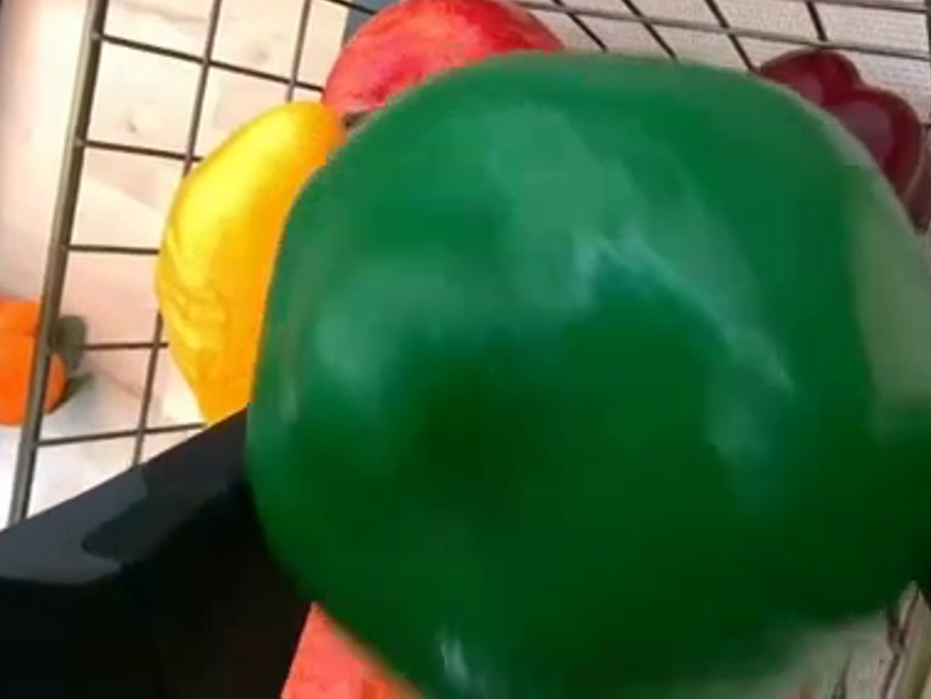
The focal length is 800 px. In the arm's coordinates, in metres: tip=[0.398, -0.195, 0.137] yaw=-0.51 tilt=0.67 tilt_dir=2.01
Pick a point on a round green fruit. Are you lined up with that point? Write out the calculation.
Round green fruit: at (596, 366)
Going straight down, the gripper lands at: (830, 332)
Error right in the picture ≈ 0.020 m, after correcting for the viewing angle (in raw pixels, the point is left of the landing spot)
Error up in the picture ≈ 0.009 m, after correcting for the viewing angle (in raw pixels, the point is below the landing spot)
Picture right, in the arm's axes = (cos(yaw), sin(yaw)) = (cos(-0.51), sin(-0.51)) = (0.873, -0.488)
Picture up, in the arm's axes = (-sin(yaw), cos(yaw)) = (0.488, 0.873)
Move = error right × picture right + error up × picture up = 0.020 × (0.873, -0.488) + 0.009 × (0.488, 0.873) = (0.022, -0.002) m
New position = tip + move = (0.398, -0.195) + (0.022, -0.002) = (0.420, -0.197) m
Distance to move = √(0.022² + (-0.002)²) = 0.022 m
Lined up (within 0.02 m)? 0.022 ≥ 0.02, so no
